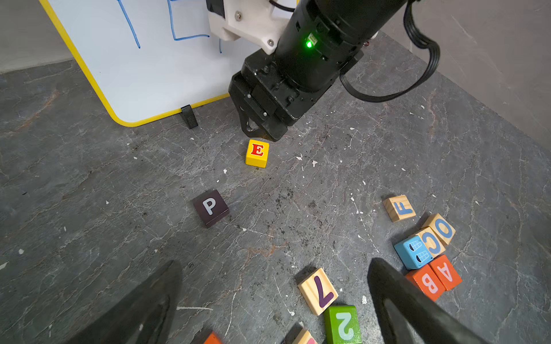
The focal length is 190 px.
### Suppose a bug flipped the camera feed horizontally. Would the plain wooden block @ x=399, y=208 then show up to the left or right of the yellow block @ x=257, y=151?
left

### Would nudging the plain wooden block @ x=399, y=208 rightward in the camera's view give it more room from the yellow block @ x=257, y=151?
yes

